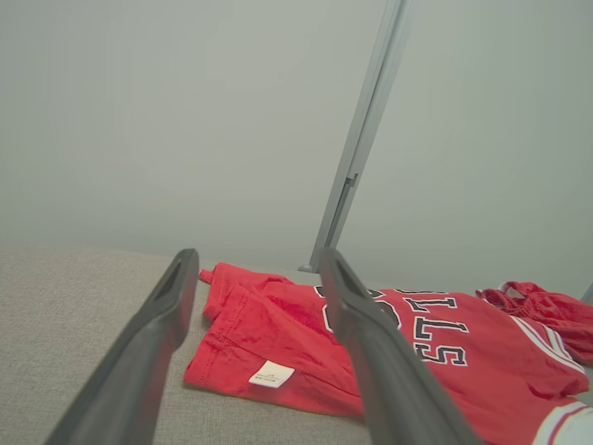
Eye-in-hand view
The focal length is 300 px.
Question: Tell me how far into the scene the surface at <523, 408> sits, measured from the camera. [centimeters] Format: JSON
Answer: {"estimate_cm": 29.7}

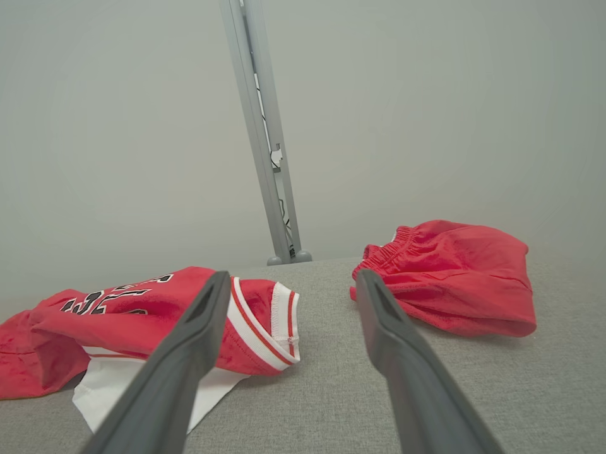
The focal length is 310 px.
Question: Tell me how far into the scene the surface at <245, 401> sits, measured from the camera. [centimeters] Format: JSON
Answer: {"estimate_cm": 23.9}

